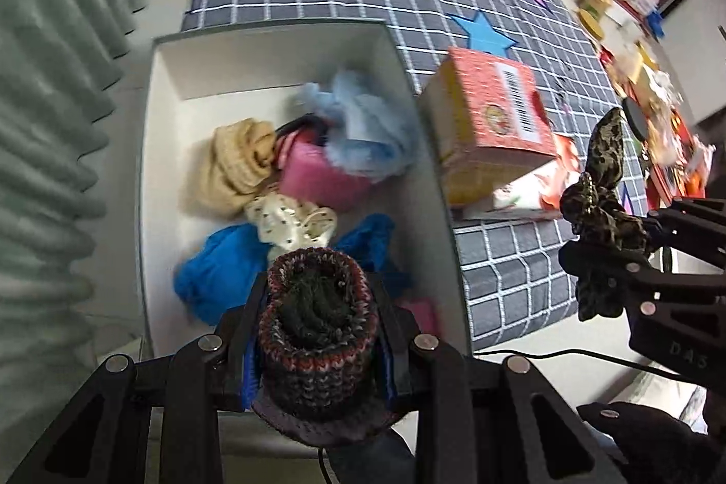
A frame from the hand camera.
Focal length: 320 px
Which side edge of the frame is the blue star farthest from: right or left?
left
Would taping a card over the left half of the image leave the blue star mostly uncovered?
yes
